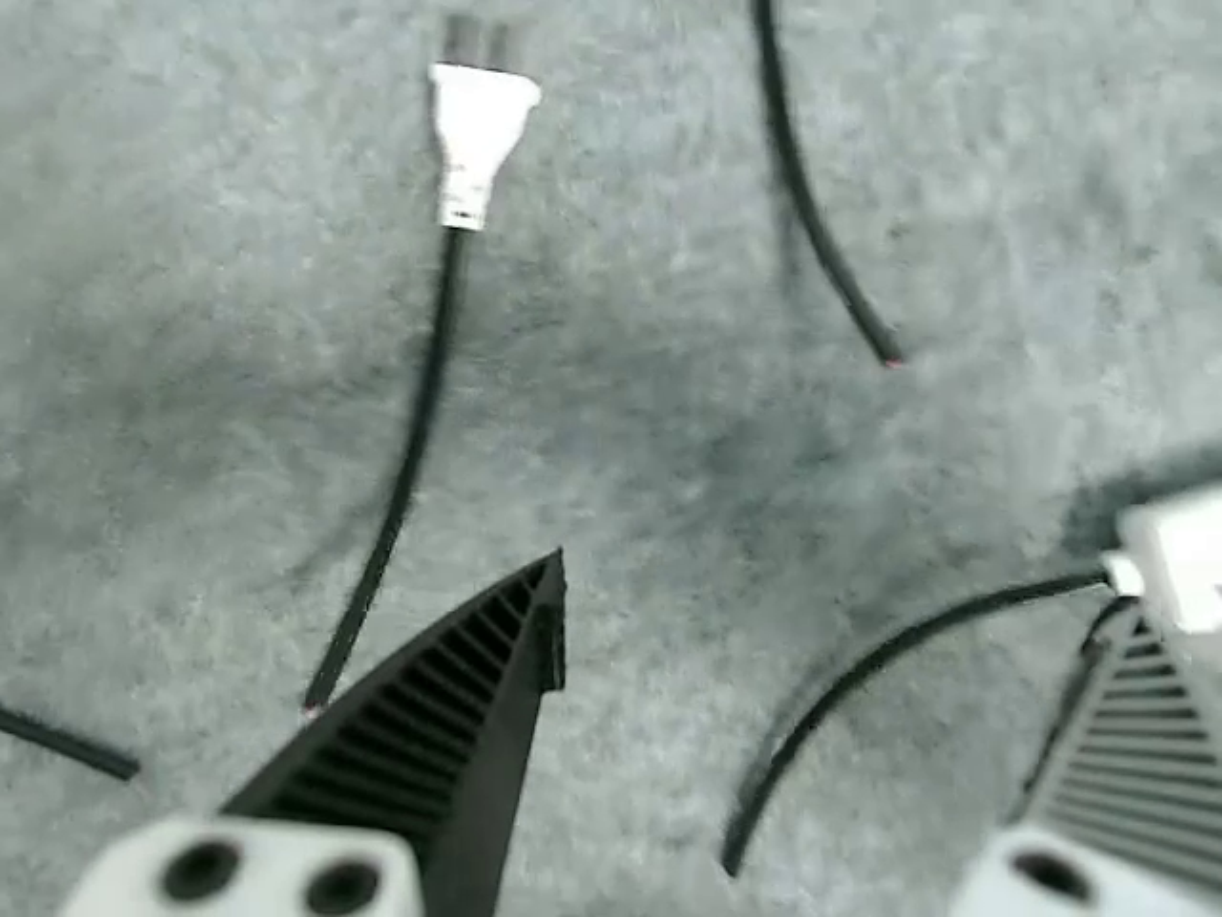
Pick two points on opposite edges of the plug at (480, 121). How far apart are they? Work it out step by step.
Actual size ≈ 2.3 cm
Endpoints: (436, 124), (526, 119)
Size in the image = √((526 - 436)² + (124 - 119)²) = 90 px
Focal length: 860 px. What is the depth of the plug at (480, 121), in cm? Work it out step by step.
Distance = focal length · actual size / size in the image = 860 · 2.3 / 90 = 22.0 cm
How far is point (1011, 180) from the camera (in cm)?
20.6
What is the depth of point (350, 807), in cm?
8.3
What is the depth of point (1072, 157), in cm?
20.4
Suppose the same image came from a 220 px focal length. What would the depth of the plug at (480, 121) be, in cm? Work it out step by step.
Distance = focal length · actual size / size in the image = 220 · 2.3 / 90 = 5.6 cm
